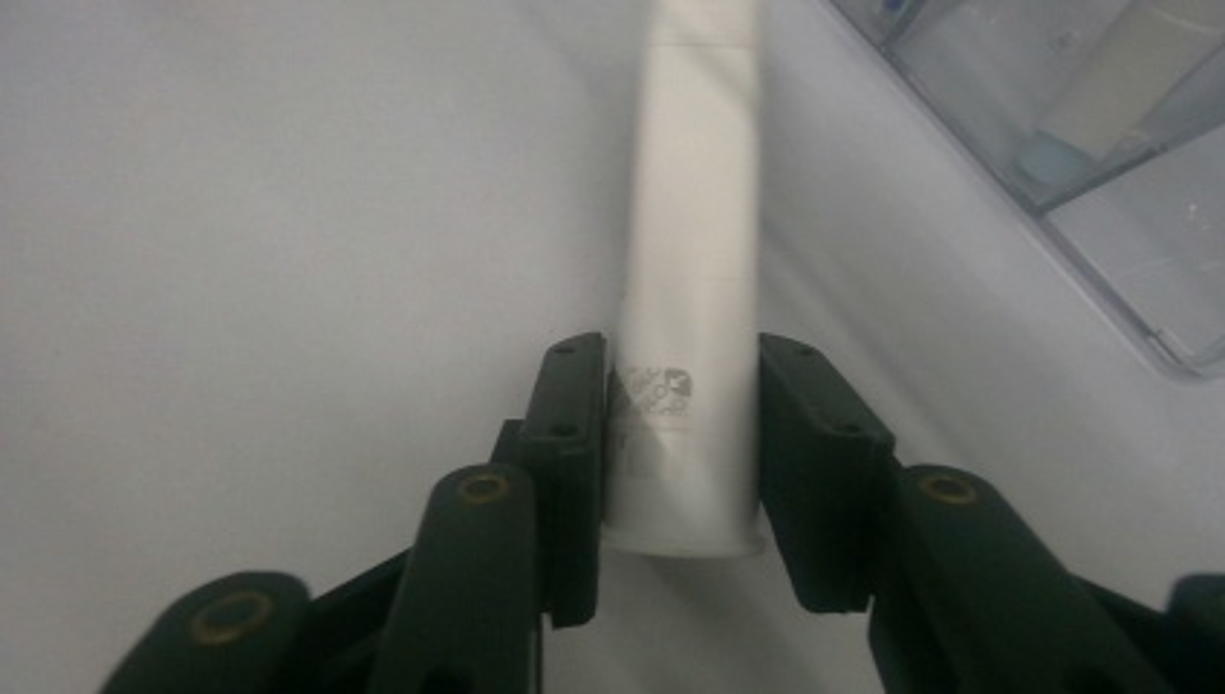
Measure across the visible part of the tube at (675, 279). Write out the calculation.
Physical size ~ 1.7 cm
Edge pixels: (628, 279), (755, 279)
Size in pixels = 755 - 628 = 127 px
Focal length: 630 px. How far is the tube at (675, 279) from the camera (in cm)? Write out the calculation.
Depth = focal length * physical size / size in pixels = 630 * 1.7 / 127 = 8.4 cm
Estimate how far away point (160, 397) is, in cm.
11.2
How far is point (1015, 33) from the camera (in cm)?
12.3
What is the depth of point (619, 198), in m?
0.12
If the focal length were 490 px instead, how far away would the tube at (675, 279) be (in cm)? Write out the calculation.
Depth = focal length * physical size / size in pixels = 490 * 1.7 / 127 = 6.6 cm
